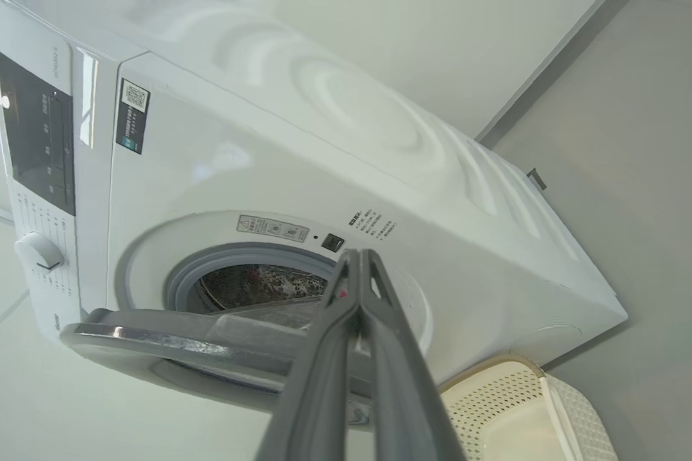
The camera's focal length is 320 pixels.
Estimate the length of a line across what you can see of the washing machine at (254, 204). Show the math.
Actual size ≈ 86.9 cm
Endpoints: (12, 204), (548, 204)
Apparent size = 548 - 12 = 536 px
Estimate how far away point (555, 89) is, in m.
0.85
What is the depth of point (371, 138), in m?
0.39
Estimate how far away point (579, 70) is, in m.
0.80
